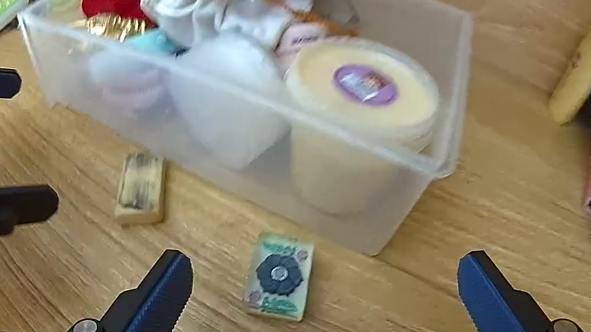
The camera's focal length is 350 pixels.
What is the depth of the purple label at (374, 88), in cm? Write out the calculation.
Real span: about 2.9 cm
Edge pixels: (335, 71), (396, 98)
Apparent span = sqrt((396 - 335)^2 + (98 - 71)^2) = 67 px
Distance = focal length * real span / apparent span = 350 * 2.9 / 67 = 15.1 cm
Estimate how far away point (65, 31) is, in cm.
13.8
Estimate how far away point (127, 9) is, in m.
0.190
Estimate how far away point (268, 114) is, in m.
0.122
